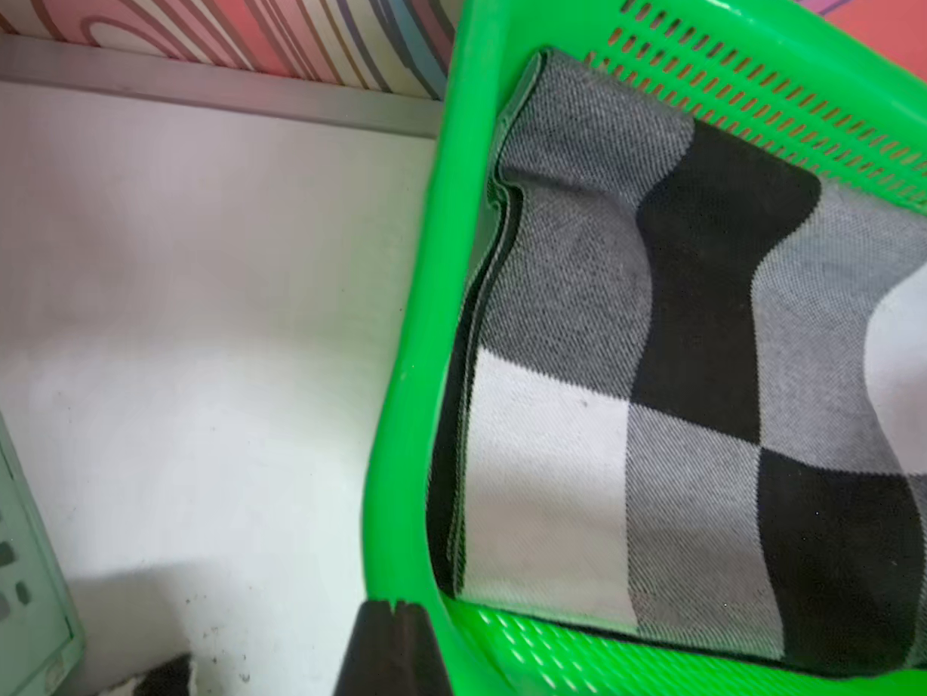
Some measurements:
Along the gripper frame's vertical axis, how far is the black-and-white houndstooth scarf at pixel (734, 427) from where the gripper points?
1.9 in down.

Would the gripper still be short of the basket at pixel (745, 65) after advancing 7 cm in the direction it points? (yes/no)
Yes.

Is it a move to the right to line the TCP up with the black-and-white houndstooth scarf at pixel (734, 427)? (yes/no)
Yes.

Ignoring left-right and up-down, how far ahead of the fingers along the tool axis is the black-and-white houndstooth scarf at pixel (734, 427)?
5.1 in.

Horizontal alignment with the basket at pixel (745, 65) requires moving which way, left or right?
Right.

